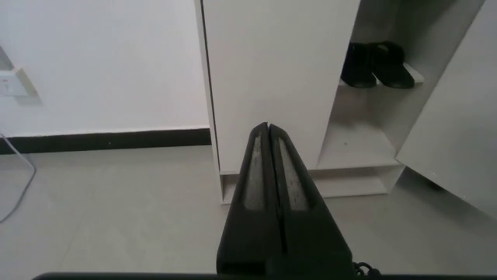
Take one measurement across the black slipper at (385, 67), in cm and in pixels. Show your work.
Physical size ≈ 7.3 cm
Endpoints: (373, 72), (403, 61)
Size in pixels = √((403 - 373)² + (72 - 61)²) = 32 px
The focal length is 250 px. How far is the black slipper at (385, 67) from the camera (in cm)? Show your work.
Depth = focal length · physical size / size in pixels = 250 · 7.3 / 32 = 57.0 cm
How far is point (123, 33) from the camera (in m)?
0.61
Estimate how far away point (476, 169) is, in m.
0.49
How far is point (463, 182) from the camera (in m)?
0.52
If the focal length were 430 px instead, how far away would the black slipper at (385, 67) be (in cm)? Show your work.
Depth = focal length · physical size / size in pixels = 430 · 7.3 / 32 = 98.1 cm
